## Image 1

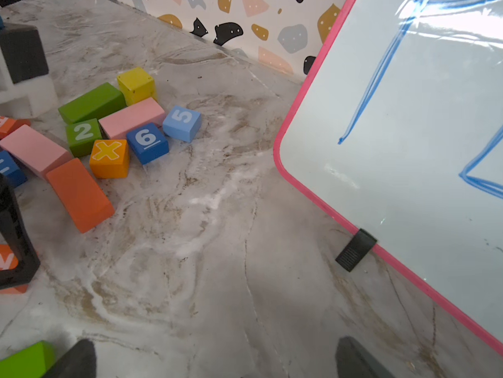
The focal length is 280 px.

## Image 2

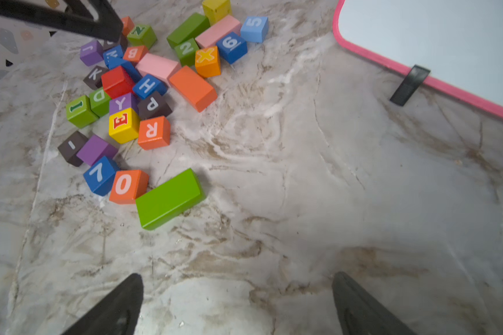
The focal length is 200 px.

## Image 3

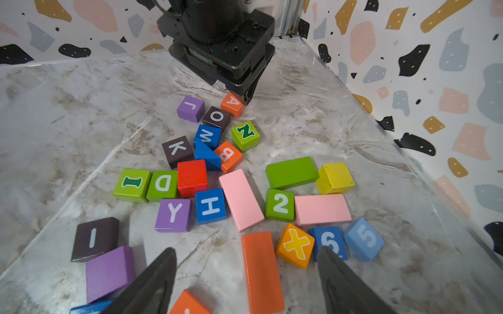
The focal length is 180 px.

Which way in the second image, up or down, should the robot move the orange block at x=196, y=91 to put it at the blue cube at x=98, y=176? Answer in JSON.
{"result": "down"}
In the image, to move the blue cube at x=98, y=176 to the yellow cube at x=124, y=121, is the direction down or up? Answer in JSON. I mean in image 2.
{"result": "up"}
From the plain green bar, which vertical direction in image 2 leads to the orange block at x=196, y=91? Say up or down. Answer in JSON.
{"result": "up"}
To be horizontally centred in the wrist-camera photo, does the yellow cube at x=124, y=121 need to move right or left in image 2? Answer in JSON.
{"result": "right"}
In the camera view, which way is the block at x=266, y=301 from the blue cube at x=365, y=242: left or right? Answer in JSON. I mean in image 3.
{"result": "left"}
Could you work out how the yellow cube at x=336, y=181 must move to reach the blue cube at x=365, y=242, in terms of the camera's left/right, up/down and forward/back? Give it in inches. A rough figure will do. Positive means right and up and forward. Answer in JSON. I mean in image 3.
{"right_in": 1, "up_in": -2, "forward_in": -1}
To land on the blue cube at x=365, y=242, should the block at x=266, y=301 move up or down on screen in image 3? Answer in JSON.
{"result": "up"}
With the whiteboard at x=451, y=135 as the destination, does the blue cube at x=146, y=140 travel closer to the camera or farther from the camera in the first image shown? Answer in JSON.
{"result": "closer"}
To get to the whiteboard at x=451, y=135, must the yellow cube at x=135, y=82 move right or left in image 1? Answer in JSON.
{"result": "right"}
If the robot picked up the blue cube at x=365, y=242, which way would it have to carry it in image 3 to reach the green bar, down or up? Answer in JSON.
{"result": "up"}
